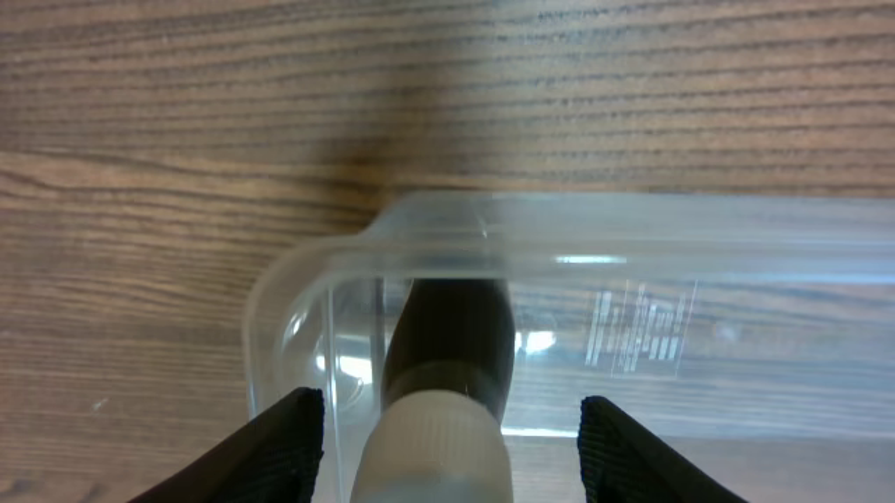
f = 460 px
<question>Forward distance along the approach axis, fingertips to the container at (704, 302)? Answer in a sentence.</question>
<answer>Looking down the gripper's axis, the fingertips are behind the container at (704, 302) by 9 centimeters.</answer>
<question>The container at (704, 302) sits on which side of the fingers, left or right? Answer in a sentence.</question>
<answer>To line up with the container at (704, 302), the gripper must shift right.</answer>
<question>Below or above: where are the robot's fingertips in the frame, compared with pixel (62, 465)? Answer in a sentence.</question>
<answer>In the frame, the robot's fingertips are above pixel (62, 465).</answer>
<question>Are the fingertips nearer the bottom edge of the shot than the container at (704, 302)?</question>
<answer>Yes.</answer>
